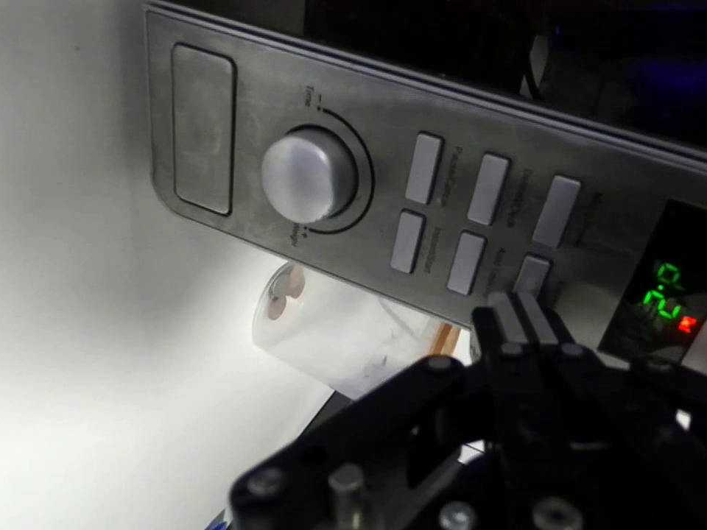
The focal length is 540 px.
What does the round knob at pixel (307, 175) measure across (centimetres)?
3.4 centimetres
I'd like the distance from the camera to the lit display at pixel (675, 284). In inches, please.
6.5 inches
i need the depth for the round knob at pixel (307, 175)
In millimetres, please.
184 millimetres
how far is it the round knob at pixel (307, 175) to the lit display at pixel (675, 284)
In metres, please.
0.123 metres
